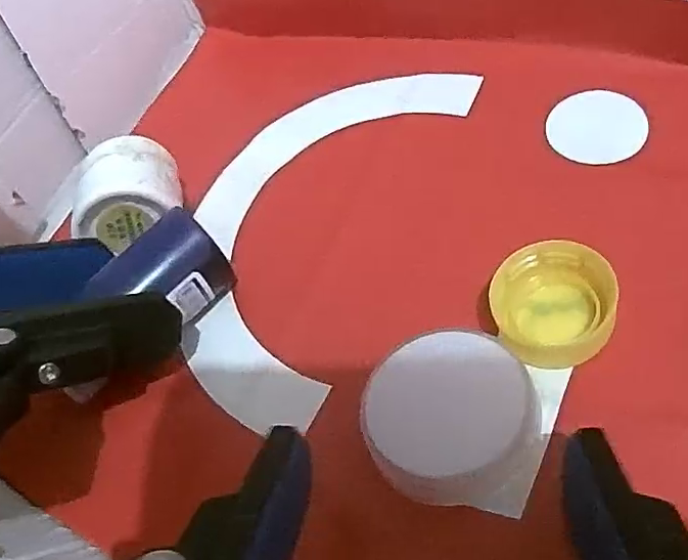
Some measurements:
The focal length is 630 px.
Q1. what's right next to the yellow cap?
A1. A round white container is next to the yellow cap.

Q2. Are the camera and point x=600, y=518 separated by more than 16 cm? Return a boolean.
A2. false

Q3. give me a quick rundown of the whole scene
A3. A red surface has white cut-out shapes on it, including a big curved strip and an oval. A yellow cap and a round white container sit towards the right, and a white container and a dark blue-purple cylinder are at the left. Black gripper parts show at the left and along the bottom, with white panels at the upper left.

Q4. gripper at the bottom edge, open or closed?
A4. It's open, with its two fingers spread well apart.

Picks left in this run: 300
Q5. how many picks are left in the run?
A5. There are 300 picks left.

